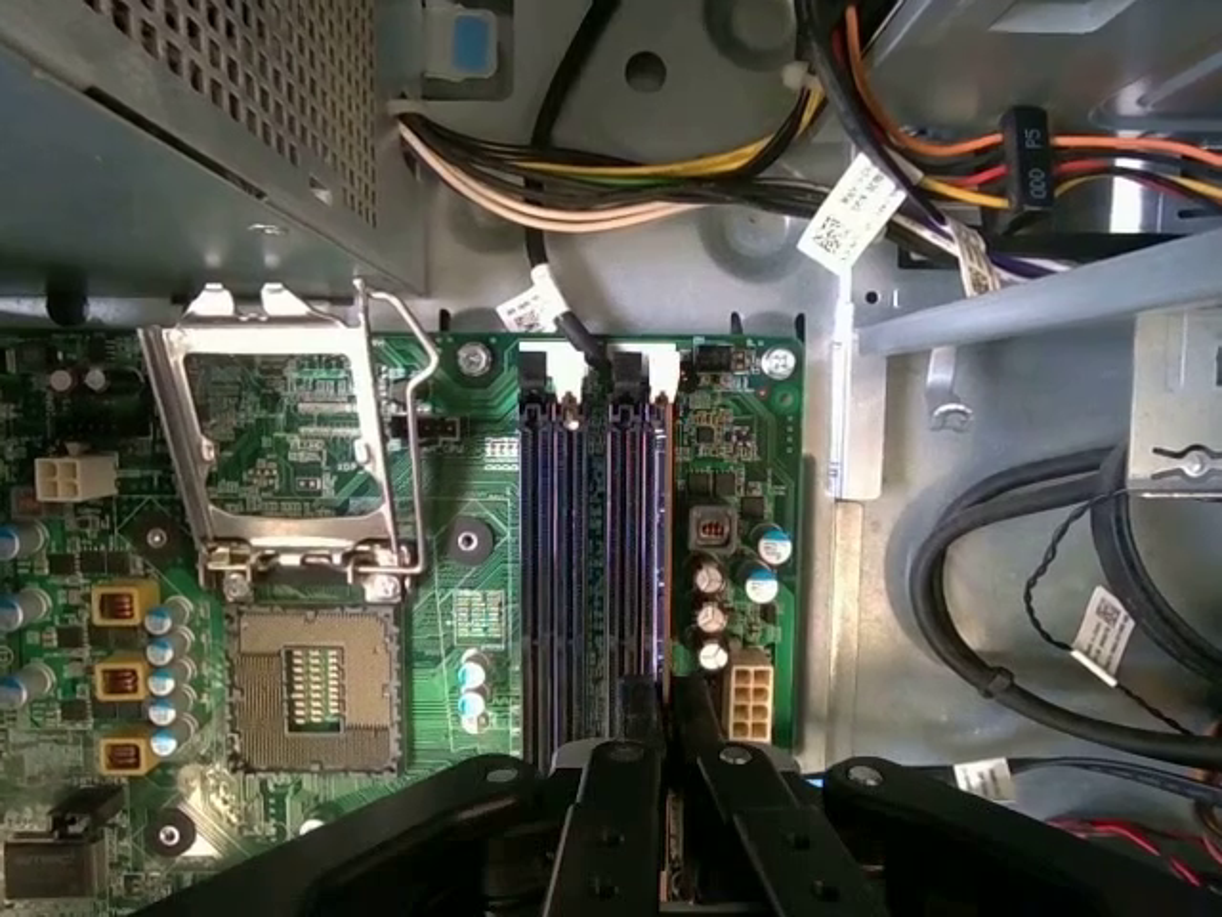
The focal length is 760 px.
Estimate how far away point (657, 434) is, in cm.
16.9
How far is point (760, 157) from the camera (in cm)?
17.2
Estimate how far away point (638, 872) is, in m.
0.081
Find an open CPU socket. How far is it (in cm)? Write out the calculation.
Location: (314, 679)
Endpoints: (231, 688), (398, 688)
Span in pixels = 398 - 231 = 167 px
Real span: about 4.0 cm
Distance from the camera = focal length * real span / span in pixels = 760 * 4.0 / 167 = 18.2 cm
